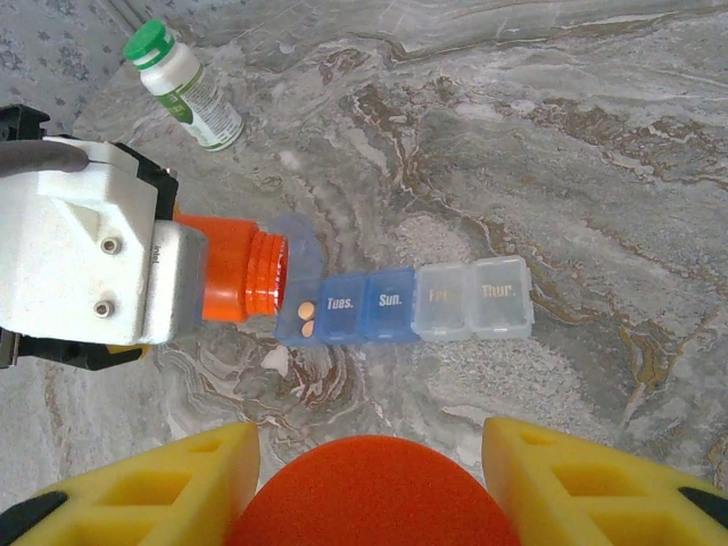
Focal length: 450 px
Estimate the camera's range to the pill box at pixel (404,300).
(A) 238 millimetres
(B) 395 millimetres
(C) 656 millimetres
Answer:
(A) 238 millimetres
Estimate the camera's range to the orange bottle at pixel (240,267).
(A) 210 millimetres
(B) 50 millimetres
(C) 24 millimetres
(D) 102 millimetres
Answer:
(A) 210 millimetres
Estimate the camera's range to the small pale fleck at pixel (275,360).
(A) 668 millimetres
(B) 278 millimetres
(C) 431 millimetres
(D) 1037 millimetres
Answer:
(B) 278 millimetres
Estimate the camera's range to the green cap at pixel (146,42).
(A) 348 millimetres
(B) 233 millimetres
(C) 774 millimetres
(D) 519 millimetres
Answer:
(A) 348 millimetres
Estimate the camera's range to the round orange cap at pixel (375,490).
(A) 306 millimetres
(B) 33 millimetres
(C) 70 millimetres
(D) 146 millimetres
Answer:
(C) 70 millimetres
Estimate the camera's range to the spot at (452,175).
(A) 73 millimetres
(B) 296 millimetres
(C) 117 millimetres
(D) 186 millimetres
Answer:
(B) 296 millimetres
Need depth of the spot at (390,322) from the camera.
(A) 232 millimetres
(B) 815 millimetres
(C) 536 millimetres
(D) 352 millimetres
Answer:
(A) 232 millimetres
